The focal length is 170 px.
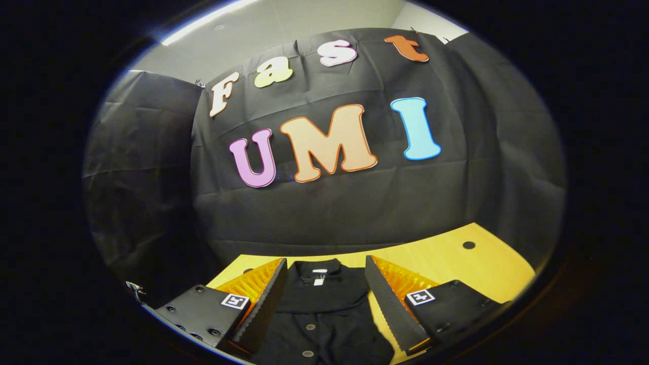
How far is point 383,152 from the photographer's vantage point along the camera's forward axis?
0.58 m

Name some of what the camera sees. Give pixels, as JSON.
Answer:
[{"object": "placket", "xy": [307, 327]}]

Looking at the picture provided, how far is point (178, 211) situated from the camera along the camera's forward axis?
0.85m

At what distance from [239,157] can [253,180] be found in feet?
0.54

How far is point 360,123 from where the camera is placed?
1.890 ft

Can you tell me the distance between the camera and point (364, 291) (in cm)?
36.1

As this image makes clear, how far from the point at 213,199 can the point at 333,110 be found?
87.6cm

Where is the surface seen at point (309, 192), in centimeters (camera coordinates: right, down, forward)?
(-4.9, -2.7, 70.1)

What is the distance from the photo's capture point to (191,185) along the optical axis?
3.092 feet

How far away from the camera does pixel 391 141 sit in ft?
1.84

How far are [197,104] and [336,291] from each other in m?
1.57

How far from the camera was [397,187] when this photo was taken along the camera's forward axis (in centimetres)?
59.2

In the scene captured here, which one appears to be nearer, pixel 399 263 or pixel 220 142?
pixel 399 263

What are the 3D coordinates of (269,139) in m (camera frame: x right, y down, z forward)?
(-0.235, -0.308, 0.698)

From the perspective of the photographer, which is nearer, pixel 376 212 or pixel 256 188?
pixel 376 212

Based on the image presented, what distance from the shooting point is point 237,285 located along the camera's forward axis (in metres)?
0.09

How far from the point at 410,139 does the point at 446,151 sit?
0.17 metres
